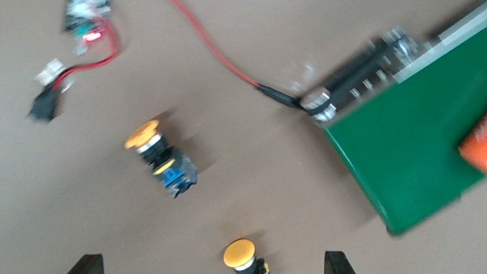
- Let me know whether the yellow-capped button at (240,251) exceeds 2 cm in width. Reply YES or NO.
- YES
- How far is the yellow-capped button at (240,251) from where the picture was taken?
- 43.2 cm
